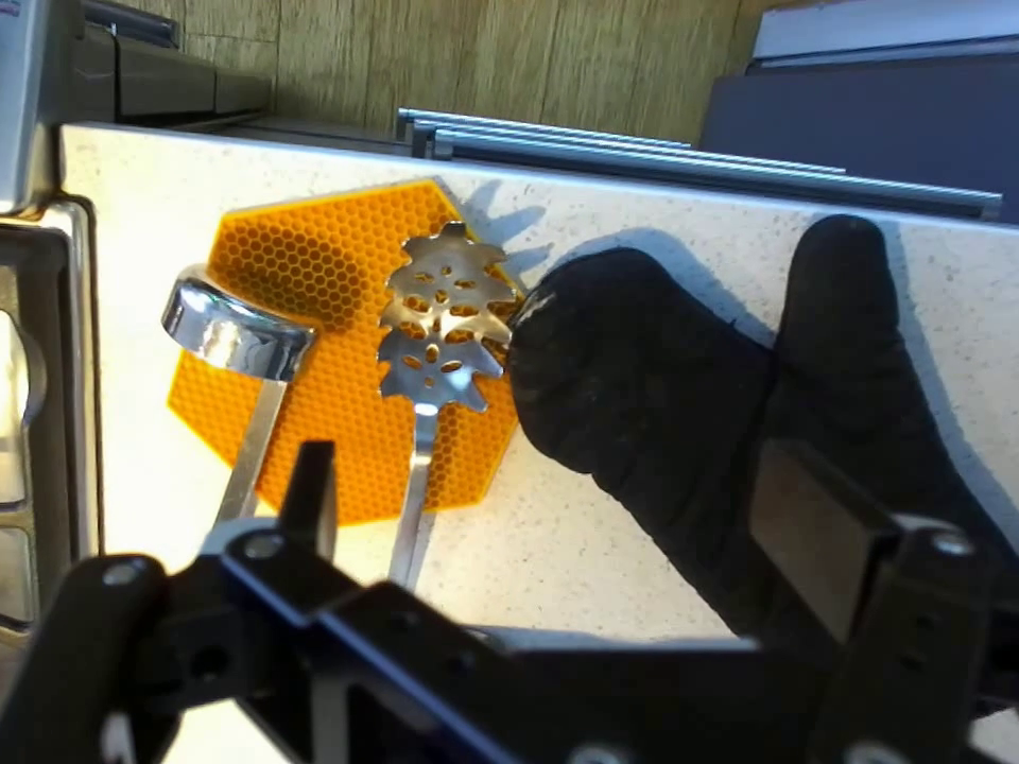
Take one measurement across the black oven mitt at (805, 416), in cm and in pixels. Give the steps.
Physical size ≈ 14.8 cm
Endpoints: (614, 497), (914, 370)
Size in pixels = √((914 − 614)² + (497 − 370)²) = 326 px
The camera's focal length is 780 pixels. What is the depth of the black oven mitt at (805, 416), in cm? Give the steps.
Distance from the camera = focal length × physical size / size in pixels = 780 × 14.8 / 326 = 35.4 cm
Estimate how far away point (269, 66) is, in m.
1.274
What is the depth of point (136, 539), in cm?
41.1
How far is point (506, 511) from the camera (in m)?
0.423
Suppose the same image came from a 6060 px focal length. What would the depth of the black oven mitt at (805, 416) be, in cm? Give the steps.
Distance from the camera = focal length × physical size / size in pixels = 6060 × 14.8 / 326 = 275.1 cm
